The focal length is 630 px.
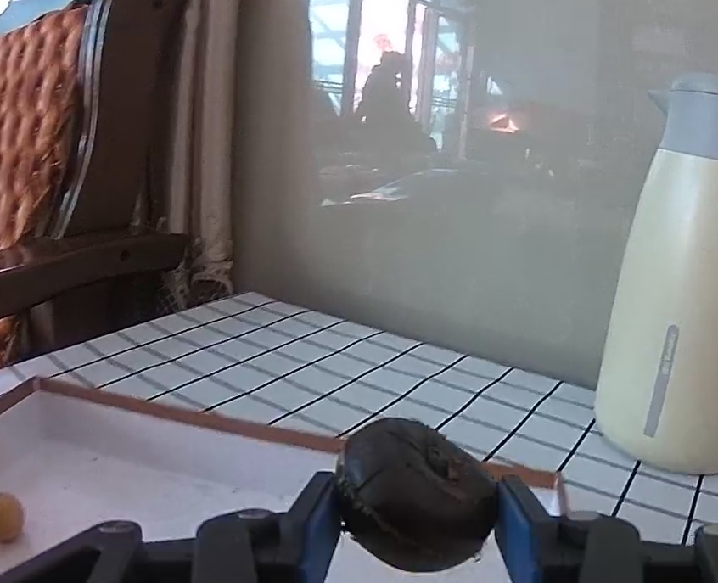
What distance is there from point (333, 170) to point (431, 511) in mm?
605

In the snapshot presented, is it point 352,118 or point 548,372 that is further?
point 352,118

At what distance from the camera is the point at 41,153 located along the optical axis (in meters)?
0.665

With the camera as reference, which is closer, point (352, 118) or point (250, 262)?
point (352, 118)

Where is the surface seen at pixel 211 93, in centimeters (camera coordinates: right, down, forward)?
(-17.8, -23.7, 72.2)

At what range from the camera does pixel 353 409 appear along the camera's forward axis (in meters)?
0.474

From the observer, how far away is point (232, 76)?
2.388 ft

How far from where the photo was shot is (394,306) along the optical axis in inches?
26.79

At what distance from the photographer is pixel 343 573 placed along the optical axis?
11.45 inches

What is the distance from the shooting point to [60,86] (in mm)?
664

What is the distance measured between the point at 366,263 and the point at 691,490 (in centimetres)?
42.1

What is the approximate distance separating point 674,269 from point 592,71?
0.755 feet

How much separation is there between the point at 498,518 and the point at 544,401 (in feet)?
1.313

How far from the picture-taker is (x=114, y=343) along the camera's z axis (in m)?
0.569

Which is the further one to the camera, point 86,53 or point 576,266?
point 86,53

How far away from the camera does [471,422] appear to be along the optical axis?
46.1 centimetres

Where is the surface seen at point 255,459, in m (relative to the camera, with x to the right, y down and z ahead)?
(-0.060, 0.094, 0.347)

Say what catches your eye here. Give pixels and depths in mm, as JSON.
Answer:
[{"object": "small tan fruit", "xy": [2, 516], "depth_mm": 278}, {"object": "cream jug", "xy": [706, 289], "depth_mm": 362}]
